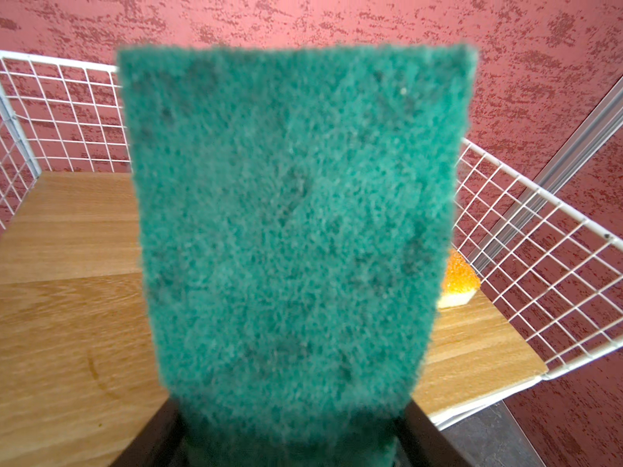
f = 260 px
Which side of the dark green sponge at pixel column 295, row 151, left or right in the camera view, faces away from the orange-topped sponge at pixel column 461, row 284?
left

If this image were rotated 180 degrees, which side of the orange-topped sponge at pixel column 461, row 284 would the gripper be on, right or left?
right

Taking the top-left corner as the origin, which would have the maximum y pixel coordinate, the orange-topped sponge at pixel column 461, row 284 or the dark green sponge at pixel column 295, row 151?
the orange-topped sponge

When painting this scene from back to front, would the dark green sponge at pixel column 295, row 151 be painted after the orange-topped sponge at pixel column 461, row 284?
yes

